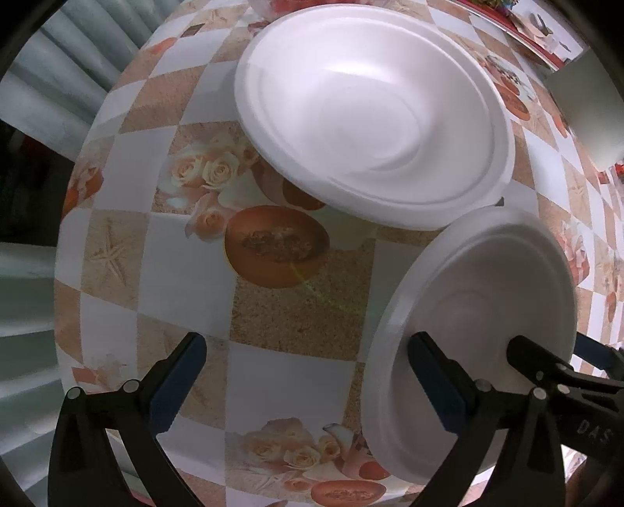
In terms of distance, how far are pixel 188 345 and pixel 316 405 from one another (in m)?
0.063

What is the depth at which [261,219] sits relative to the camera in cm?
10.5

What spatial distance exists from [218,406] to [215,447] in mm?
31

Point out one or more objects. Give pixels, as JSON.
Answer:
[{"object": "bowl", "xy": [374, 112]}]

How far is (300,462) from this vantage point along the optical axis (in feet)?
0.309

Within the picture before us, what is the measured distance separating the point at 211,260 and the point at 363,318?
71 mm

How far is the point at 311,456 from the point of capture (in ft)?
0.310

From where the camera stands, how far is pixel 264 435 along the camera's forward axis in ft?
0.315

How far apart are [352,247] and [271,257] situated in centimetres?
3.5

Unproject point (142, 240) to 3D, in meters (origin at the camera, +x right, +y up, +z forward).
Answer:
(-0.086, 0.013, 0.103)

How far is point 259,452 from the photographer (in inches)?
3.76

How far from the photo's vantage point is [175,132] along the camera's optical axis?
106 millimetres

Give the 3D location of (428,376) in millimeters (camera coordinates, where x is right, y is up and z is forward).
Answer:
(47, -43, 77)

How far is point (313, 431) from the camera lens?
0.095 metres

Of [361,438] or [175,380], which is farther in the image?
[361,438]

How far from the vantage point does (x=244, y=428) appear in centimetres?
9.6
